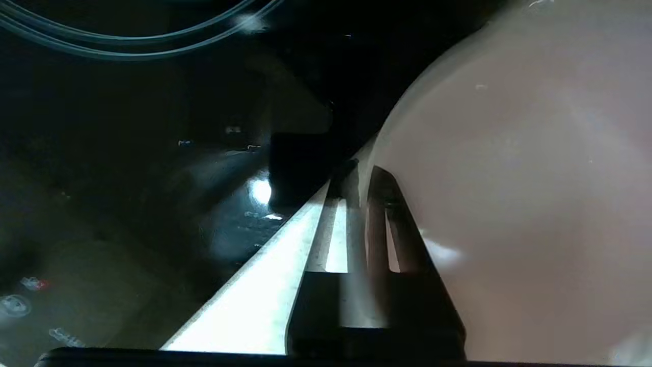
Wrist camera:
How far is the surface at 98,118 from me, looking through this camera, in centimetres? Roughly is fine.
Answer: 14 cm.
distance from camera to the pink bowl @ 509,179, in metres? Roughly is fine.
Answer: 0.15 m.
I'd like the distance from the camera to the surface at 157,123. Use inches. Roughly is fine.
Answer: 6 in.
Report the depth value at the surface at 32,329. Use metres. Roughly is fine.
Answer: 0.18 m.
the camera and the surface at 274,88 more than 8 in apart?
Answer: Nope.
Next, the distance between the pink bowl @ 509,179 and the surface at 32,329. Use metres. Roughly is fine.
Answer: 0.26 m.
